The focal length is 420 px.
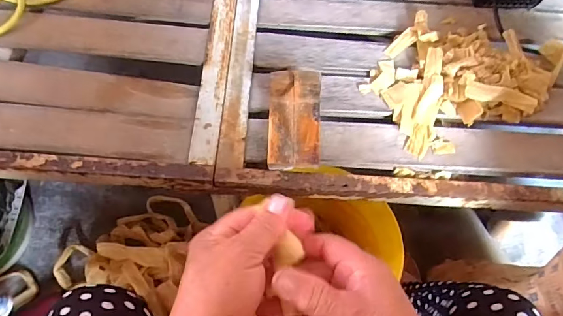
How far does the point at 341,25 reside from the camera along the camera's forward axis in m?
0.617

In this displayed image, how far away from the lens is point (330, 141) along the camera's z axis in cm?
52.4

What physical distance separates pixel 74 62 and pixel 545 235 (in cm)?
112.3

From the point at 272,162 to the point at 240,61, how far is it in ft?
0.554

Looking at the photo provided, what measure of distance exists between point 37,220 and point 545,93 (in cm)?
90.3

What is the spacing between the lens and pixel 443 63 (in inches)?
21.91

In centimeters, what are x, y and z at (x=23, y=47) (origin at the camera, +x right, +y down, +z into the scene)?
(-35.4, -15.2, 57.0)

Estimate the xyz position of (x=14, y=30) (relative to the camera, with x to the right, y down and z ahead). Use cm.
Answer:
(-36.8, -17.6, 57.4)

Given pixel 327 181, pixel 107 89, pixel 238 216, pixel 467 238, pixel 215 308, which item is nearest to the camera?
pixel 215 308

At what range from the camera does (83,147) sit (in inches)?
19.86

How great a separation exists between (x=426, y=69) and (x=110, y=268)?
24.43 inches

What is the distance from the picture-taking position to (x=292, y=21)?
617 millimetres

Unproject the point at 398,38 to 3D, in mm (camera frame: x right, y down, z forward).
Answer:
(165, -169, 587)

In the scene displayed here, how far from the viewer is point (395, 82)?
558 mm

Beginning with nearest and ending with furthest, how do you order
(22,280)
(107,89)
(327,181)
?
(327,181) < (107,89) < (22,280)

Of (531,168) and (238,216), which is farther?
(531,168)

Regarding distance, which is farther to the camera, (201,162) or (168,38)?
(168,38)

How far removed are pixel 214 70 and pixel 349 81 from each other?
184mm

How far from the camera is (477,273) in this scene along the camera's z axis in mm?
771

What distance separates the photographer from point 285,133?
1.667 ft

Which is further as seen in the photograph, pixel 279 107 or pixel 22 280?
pixel 22 280

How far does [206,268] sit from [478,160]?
39.3cm

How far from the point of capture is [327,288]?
0.268 m
